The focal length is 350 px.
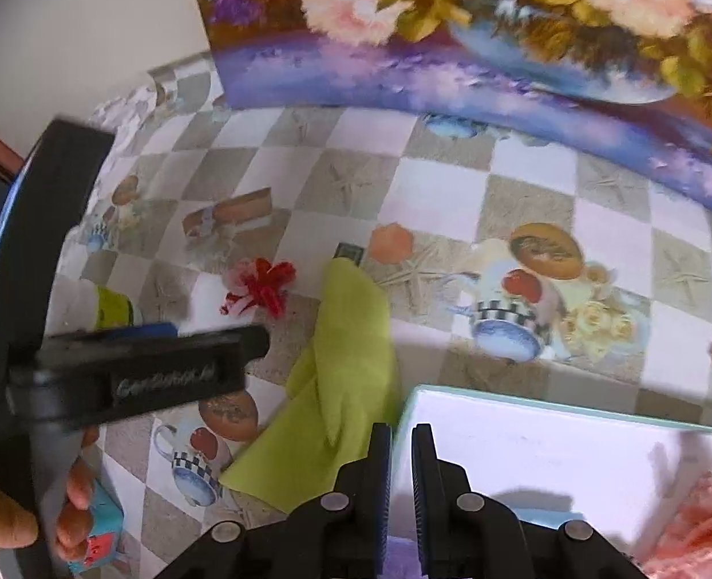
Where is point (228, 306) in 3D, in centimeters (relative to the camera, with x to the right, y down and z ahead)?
(-8.7, 0.9, 23.0)

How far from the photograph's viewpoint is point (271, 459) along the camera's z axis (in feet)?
0.669

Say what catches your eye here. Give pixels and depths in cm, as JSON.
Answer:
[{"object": "checkered printed tablecloth", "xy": [534, 195], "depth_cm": 22.4}]

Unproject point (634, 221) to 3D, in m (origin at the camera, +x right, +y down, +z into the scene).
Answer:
(0.203, -0.060, 0.199)

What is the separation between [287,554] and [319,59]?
1.064ft

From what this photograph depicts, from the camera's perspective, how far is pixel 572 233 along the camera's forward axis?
0.683 feet

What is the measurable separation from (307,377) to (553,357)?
0.155 metres

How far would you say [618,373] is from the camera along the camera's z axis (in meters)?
0.171

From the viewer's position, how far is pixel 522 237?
215 mm

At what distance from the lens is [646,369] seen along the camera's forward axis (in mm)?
166

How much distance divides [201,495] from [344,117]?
1.072 ft

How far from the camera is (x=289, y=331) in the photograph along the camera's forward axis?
0.232 metres

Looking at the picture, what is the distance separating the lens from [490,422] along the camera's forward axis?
0.592 feet

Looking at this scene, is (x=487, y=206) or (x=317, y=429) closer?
(x=317, y=429)

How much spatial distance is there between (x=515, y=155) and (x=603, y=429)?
0.675 feet

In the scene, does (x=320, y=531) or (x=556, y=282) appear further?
(x=556, y=282)

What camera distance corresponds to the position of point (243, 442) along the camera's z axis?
8.46 inches

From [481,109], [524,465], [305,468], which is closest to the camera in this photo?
[524,465]
